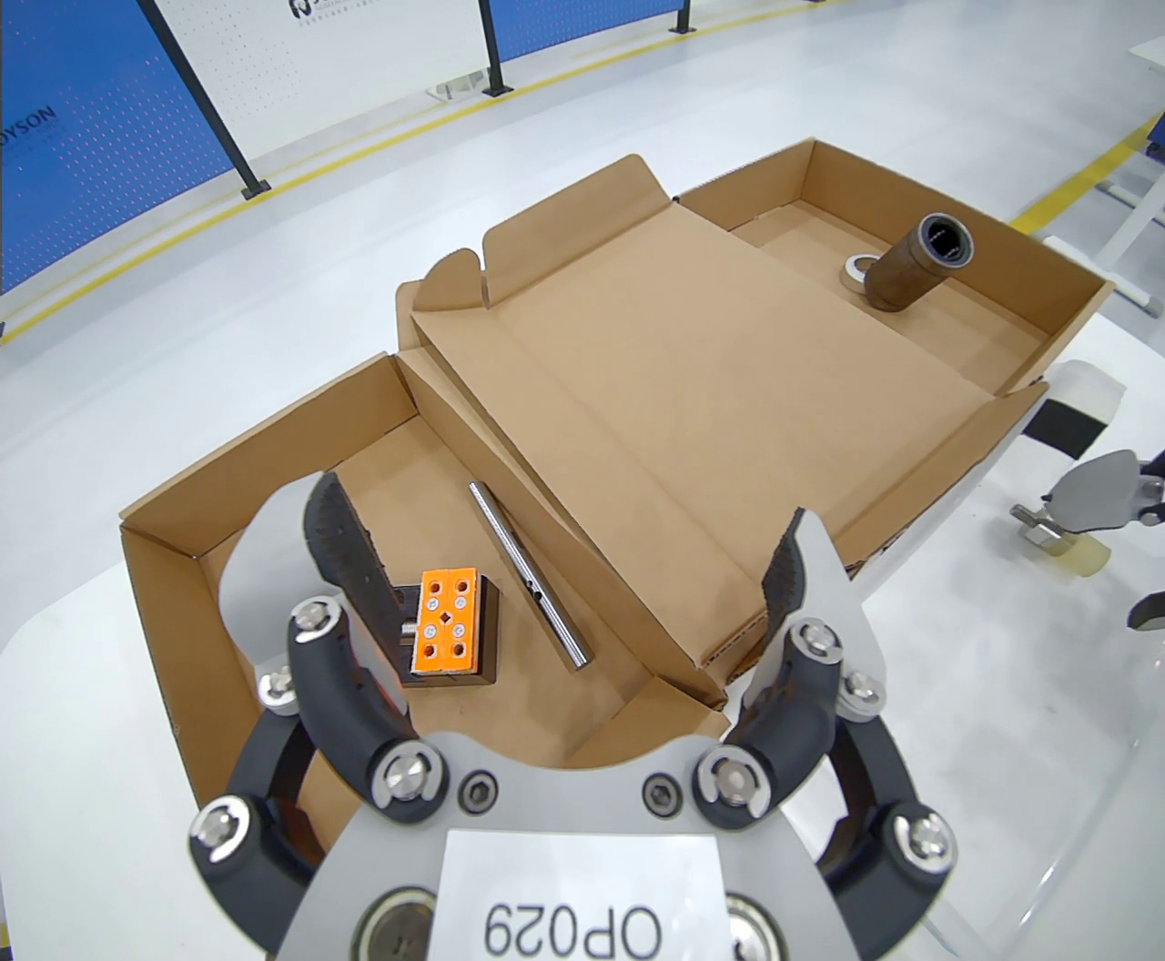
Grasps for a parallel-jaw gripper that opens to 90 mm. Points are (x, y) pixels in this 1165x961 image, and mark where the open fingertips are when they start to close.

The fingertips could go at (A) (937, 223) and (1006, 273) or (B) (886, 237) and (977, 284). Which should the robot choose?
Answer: B

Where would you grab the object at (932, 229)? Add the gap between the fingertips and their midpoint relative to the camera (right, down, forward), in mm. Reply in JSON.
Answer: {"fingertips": [[891, 242], [964, 283]], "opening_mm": 70, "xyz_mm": [308, -193, 352]}

